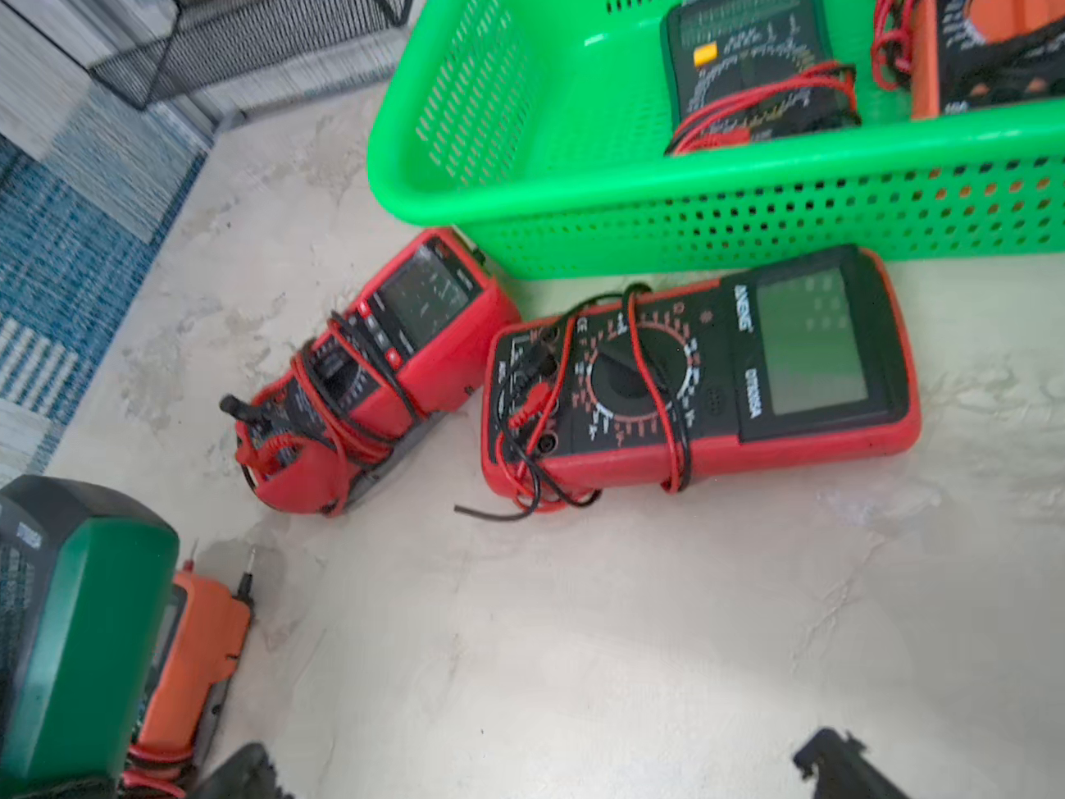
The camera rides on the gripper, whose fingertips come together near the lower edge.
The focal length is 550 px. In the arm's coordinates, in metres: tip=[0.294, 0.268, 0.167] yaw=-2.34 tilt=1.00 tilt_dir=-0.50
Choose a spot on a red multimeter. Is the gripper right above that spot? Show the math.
Red multimeter: pixel (390, 368)
Spot straight below the gripper: (693, 781)
Gap right in the picture ≈ -0.129 m
Gap up in the picture ≈ 0.182 m
Picture right, in the arm's axes = (cos(yaw), sin(yaw)) = (cos(-2.34), sin(-2.34)) = (-0.696, -0.718)
Picture up, in the arm's axes = (-sin(yaw), cos(yaw)) = (0.718, -0.696)
Move = gap right × picture right + gap up × picture up = -0.129 × (-0.696, -0.718) + 0.182 × (0.718, -0.696) = (0.220, -0.034) m
New position = tip + move = (0.294, 0.268) + (0.220, -0.034) = (0.514, 0.234) m
Length of the move = √(0.220² + (-0.034)²) = 0.223 m
Lined up (within 0.02 m)? 0.223 ≥ 0.02, so no
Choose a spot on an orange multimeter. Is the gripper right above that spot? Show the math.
Orange multimeter: pixel (204, 624)
Spot straight below the gripper: (693, 781)
Gap right in the picture ≈ -0.258 m
Gap up in the picture ≈ 0.070 m
Picture right, in the arm's axes = (cos(yaw), sin(yaw)) = (cos(-2.34), sin(-2.34)) = (-0.696, -0.718)
Picture up, in the arm's axes = (-sin(yaw), cos(yaw)) = (0.718, -0.696)
Move = gap right × picture right + gap up × picture up = -0.258 × (-0.696, -0.718) + 0.070 × (0.718, -0.696) = (0.230, 0.137) m
New position = tip + move = (0.294, 0.268) + (0.230, 0.137) = (0.524, 0.405) m
Length of the move = √(0.230² + 0.137²) = 0.268 m
Lined up (within 0.02 m)? 0.268 ≥ 0.02, so no
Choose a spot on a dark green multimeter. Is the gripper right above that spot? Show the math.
Dark green multimeter: pixel (73, 566)
Spot straight below the gripper: (693, 781)
Gap right in the picture ≈ -0.113 m
Gap up in the picture ≈ 0.041 m
Picture right, in the arm's axes = (cos(yaw), sin(yaw)) = (cos(-2.34), sin(-2.34)) = (-0.696, -0.718)
Picture up, in the arm's axes = (-sin(yaw), cos(yaw)) = (0.718, -0.696)
Move = gap right × picture right + gap up × picture up = -0.113 × (-0.696, -0.718) + 0.041 × (0.718, -0.696) = (0.108, 0.053) m
New position = tip + move = (0.294, 0.268) + (0.108, 0.053) = (0.402, 0.321) m
Length of the move = √(0.108² + 0.053²) = 0.120 m
Lined up (within 0.02 m)? 0.120 ≥ 0.02, so no
